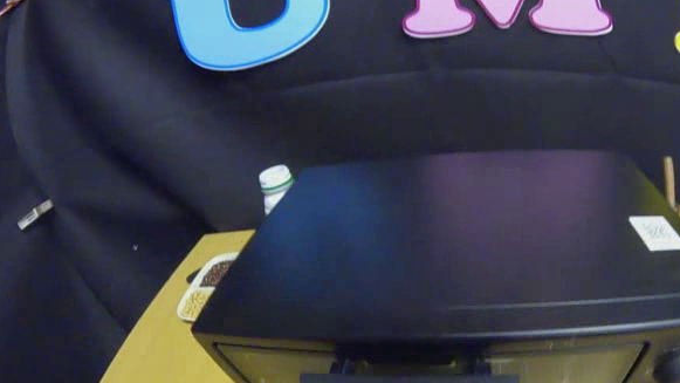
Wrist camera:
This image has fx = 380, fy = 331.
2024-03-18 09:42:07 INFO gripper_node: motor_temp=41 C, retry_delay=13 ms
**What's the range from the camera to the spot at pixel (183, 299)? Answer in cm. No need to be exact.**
54 centimetres

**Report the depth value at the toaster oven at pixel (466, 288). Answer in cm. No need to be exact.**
18 centimetres

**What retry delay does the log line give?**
The log line gives a retry delay of 13 ms.

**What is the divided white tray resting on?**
The divided white tray is resting on a yellowish tabletop.

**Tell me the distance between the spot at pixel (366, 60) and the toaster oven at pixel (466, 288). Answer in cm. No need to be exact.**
60 centimetres

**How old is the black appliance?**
The photo can't show how old the black appliance is.

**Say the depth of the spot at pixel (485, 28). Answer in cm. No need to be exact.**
60 centimetres

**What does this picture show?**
A black oven-like appliance stands on a yellowish table beside a divided white tray and a white-capped bottle, in front of a dark cloth with large blue and pink letters on it.

